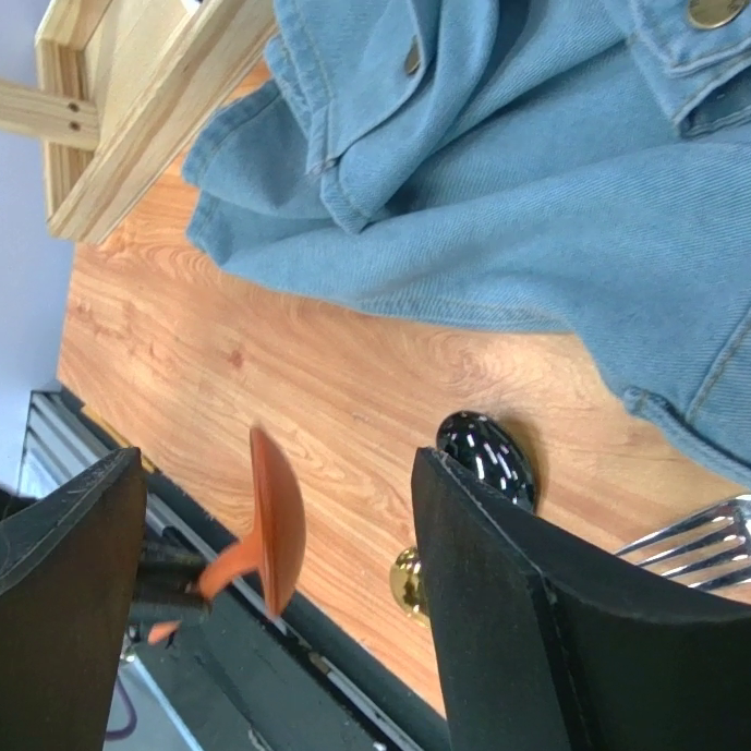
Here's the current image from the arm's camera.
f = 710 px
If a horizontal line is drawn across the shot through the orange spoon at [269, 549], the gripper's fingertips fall above it.
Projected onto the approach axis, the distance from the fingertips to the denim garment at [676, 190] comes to 11cm.
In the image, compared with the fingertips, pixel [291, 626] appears lower.
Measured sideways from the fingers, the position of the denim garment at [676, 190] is 13cm right.
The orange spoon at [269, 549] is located 3cm from the end effector's fingertips.
